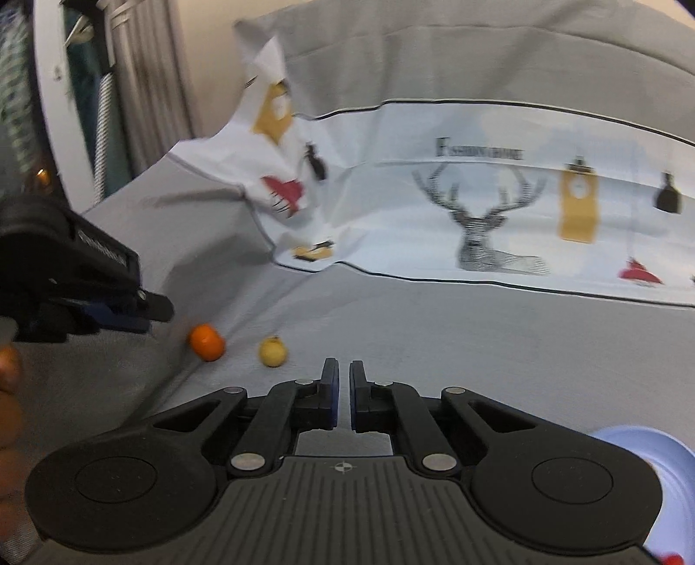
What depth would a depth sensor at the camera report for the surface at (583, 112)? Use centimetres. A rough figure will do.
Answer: 32 cm.
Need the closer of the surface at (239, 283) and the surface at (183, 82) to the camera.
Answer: The surface at (239, 283).
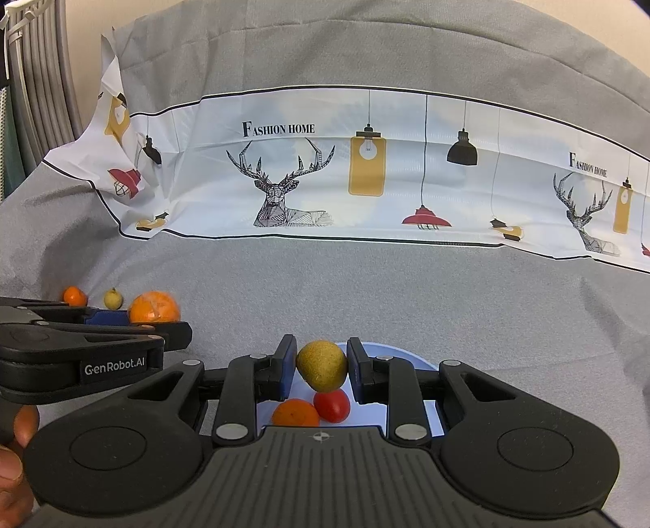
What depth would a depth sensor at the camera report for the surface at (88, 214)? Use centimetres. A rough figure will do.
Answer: 36 cm.
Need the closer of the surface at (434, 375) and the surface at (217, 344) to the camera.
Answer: The surface at (434, 375).
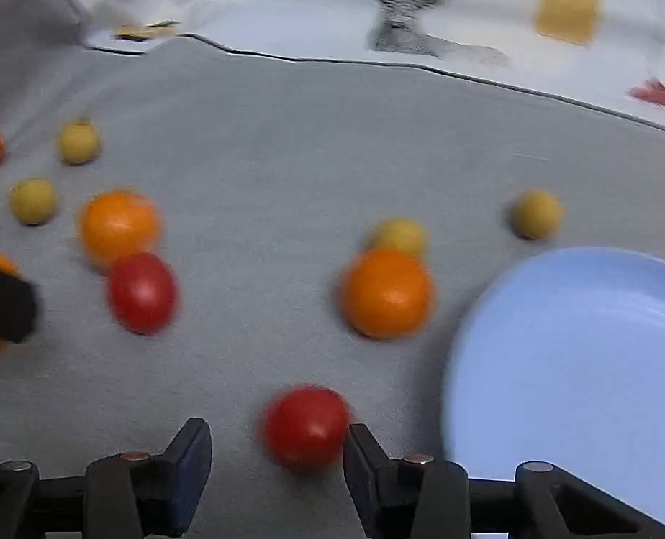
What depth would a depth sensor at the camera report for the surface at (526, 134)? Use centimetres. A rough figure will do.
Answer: 35 cm.
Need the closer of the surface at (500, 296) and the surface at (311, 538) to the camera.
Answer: The surface at (311, 538).
